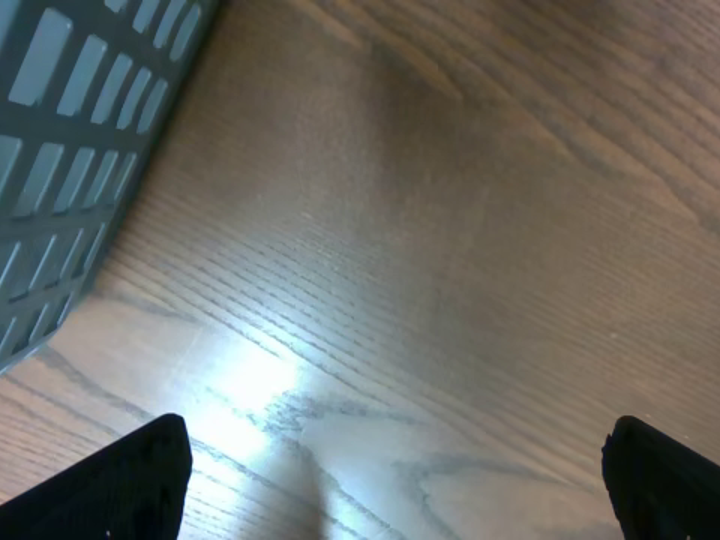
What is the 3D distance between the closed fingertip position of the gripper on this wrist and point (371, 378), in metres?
0.20

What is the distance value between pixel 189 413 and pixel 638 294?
0.925 feet

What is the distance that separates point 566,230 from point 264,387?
0.20 m

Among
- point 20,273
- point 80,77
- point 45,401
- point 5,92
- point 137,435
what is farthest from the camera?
point 45,401

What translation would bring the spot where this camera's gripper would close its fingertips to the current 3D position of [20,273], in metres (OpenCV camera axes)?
(-0.129, -0.033, 0.089)

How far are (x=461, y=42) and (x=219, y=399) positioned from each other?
0.823 feet

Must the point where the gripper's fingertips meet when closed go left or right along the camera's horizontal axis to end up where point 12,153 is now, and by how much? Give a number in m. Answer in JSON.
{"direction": "left", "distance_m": 0.105}

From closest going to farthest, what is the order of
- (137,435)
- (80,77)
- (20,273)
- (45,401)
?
1. (137,435)
2. (80,77)
3. (20,273)
4. (45,401)

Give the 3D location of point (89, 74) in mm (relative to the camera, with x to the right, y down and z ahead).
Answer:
(-87, -63, 162)

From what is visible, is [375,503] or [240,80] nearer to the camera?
[240,80]

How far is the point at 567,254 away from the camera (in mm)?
284

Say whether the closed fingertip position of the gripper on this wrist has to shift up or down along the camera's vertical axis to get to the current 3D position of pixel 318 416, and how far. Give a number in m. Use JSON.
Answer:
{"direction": "down", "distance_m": 0.055}

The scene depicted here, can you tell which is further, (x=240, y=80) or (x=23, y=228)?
(x=240, y=80)

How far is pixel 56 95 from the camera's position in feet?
0.50

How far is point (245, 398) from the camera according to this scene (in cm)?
29.8

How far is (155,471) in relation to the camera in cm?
8.8

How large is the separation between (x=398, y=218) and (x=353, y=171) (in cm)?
3.7

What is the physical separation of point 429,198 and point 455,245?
31 mm

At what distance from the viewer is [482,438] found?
299 mm

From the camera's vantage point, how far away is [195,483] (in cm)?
30.6

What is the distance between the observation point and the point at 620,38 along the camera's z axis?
0.27 meters

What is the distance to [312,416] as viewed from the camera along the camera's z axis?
29.9 cm

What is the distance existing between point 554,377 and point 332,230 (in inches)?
6.42

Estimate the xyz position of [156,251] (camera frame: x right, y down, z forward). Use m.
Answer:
(-0.116, -0.011, 0.288)

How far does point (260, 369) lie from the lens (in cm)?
29.6

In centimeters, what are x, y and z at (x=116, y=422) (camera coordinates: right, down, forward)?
(-14.6, 9.1, 30.1)

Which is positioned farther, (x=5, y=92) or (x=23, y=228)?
(x=23, y=228)
